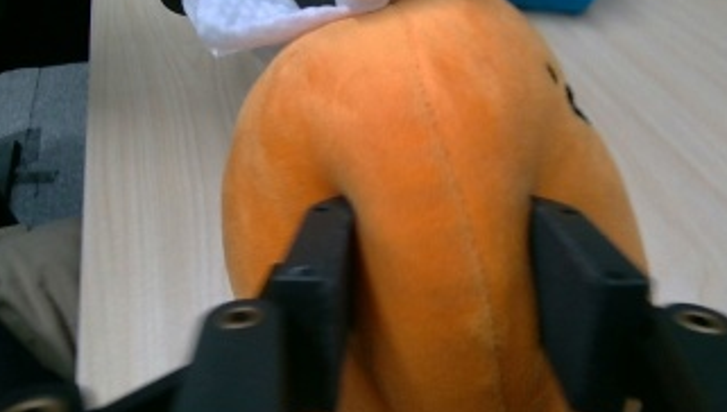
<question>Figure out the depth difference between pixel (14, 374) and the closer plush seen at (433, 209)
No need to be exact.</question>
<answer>About 19 cm further away.</answer>
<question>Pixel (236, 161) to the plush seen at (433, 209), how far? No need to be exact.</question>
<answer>About 5 cm.</answer>
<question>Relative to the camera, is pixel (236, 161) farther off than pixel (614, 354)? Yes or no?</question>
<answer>Yes.</answer>
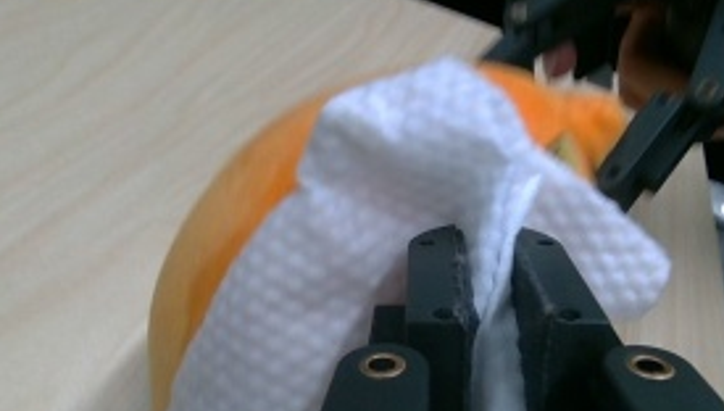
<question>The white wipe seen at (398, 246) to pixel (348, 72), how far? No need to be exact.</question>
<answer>About 28 cm.</answer>
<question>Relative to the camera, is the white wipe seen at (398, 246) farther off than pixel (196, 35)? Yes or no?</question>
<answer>No.</answer>
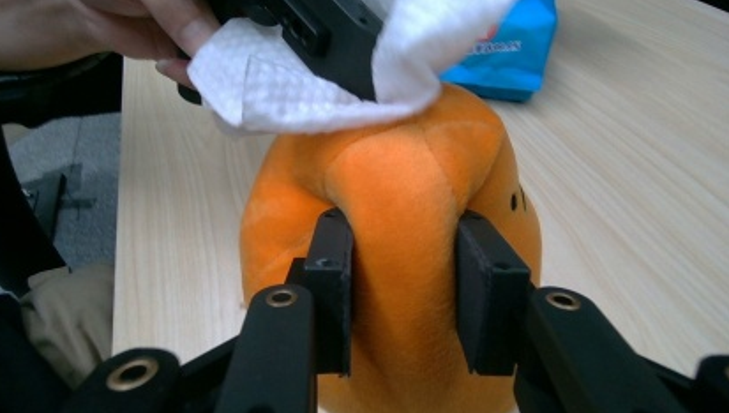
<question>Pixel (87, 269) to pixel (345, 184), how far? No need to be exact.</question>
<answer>About 37 cm.</answer>
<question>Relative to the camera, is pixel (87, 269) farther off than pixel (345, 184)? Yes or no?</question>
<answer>Yes.</answer>
